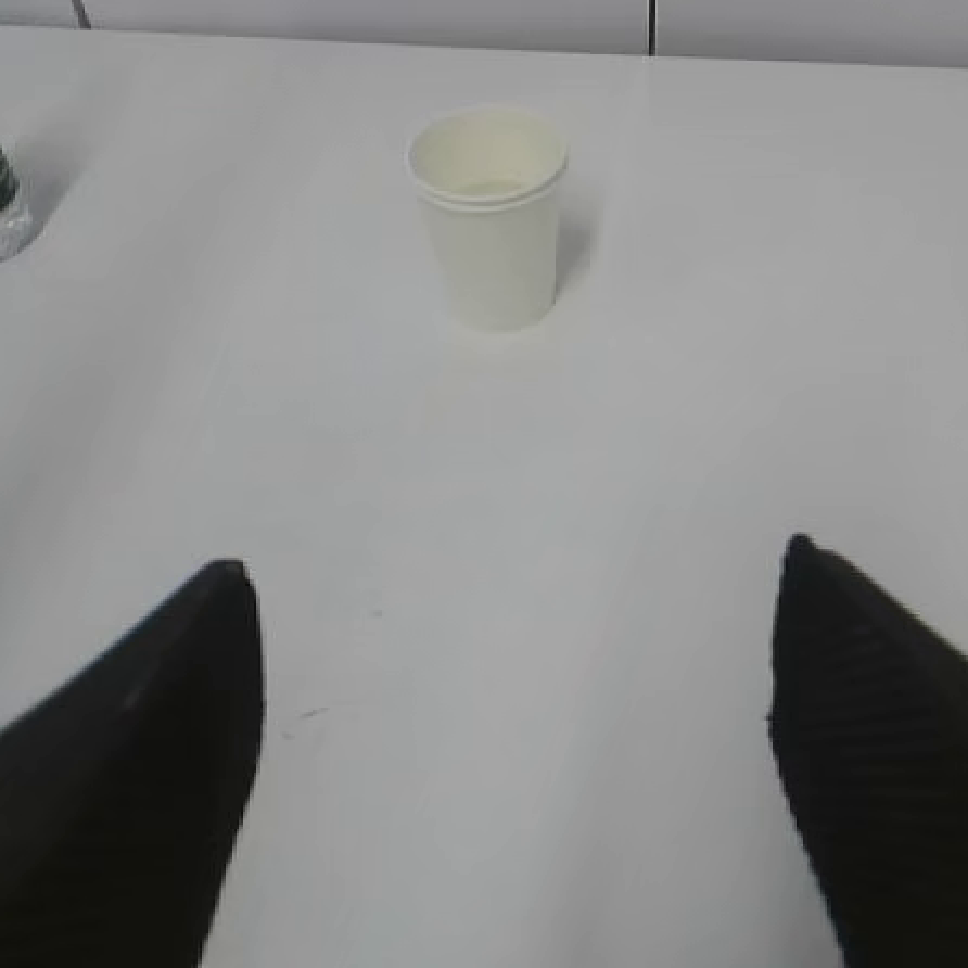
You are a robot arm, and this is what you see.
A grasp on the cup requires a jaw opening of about 5.9 centimeters.
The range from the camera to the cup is 45.8 centimeters.
